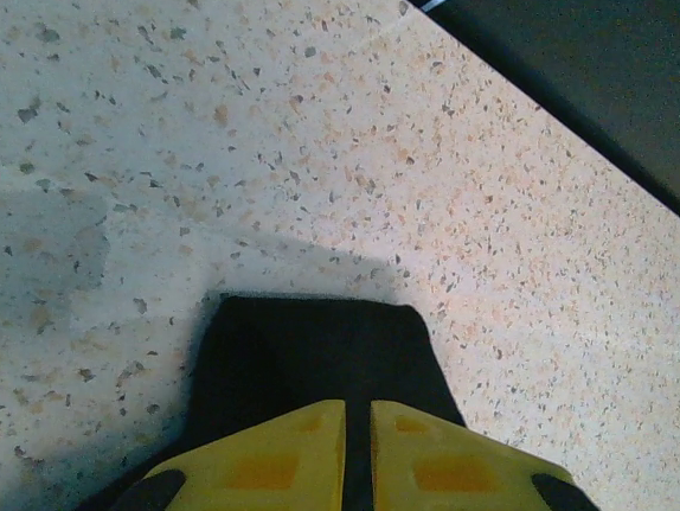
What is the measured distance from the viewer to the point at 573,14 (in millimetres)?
146

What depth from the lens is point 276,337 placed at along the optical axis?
4.76 inches

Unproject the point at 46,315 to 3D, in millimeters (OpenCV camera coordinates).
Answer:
(-63, 13, 99)

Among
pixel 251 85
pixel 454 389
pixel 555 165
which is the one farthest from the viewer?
pixel 555 165

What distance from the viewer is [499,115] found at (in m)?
0.18

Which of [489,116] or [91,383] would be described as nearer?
[91,383]

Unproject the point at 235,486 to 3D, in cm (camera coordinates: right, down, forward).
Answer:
(-1.5, 3.4, 6.7)

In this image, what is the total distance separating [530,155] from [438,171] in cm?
5.3

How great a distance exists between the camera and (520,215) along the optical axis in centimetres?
18.5

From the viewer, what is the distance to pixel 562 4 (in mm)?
143

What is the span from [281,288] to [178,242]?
0.03 meters

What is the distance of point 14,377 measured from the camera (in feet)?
0.32

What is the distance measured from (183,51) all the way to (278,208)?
1.78 inches

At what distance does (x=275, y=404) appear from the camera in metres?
0.11

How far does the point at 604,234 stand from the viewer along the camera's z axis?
8.70 inches

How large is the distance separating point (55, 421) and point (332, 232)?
0.08 metres

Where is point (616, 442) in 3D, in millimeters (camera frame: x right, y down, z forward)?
(143, 97, 233)

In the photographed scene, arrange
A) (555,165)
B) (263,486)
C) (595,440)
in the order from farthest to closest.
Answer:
1. (595,440)
2. (555,165)
3. (263,486)

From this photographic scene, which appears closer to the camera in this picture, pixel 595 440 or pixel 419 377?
pixel 419 377

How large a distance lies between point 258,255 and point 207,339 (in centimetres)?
2.5

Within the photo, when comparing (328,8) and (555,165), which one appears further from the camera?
(555,165)

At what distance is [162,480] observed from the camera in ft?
0.21

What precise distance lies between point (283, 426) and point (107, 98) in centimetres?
8.1
